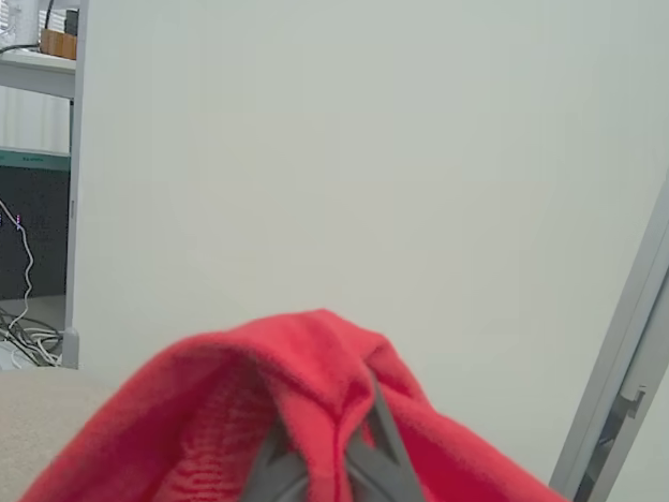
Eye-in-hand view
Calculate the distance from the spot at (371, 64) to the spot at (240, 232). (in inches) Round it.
13

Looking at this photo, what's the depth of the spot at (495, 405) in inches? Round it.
27

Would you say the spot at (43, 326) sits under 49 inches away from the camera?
no

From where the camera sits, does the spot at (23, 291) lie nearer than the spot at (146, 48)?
no

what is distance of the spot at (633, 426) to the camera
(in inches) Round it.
24

